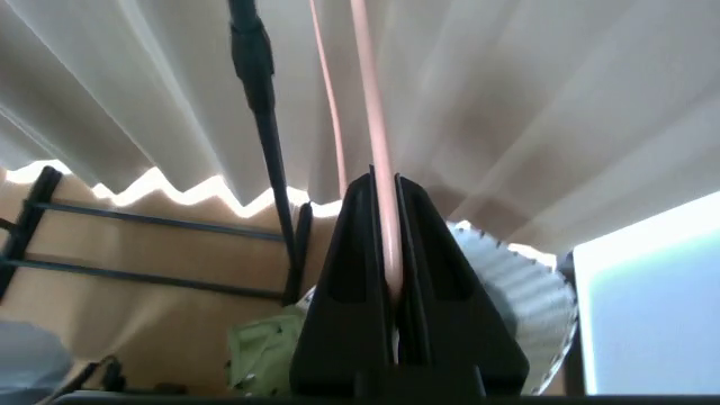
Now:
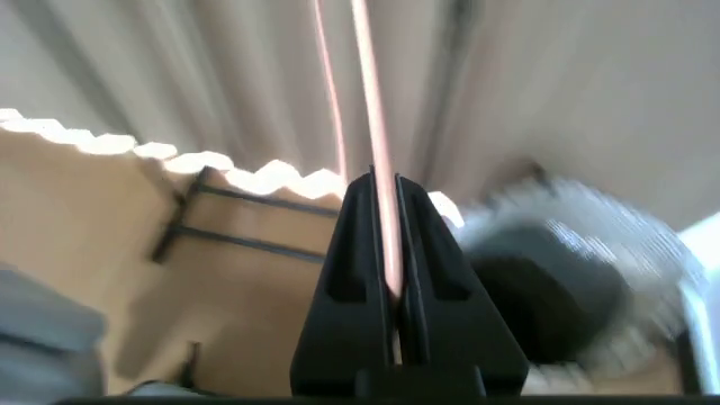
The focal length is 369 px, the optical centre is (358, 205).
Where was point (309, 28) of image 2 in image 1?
[113, 33]
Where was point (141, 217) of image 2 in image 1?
out of view
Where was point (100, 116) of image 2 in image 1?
out of view
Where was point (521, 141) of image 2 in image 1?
[420, 153]
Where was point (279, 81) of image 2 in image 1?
[101, 92]
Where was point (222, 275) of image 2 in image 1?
[83, 315]
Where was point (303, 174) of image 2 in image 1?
[178, 182]
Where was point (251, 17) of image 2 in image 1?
[15, 12]
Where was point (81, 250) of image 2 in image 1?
out of view
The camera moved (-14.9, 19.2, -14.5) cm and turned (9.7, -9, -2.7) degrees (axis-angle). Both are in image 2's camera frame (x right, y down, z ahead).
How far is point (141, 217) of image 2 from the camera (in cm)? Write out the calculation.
Match in image 1: out of view, so can't triangulate
Depth ~ 116.4 cm
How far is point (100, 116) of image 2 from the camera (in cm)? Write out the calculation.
Match in image 1: out of view, so can't triangulate
Depth ~ 105.4 cm
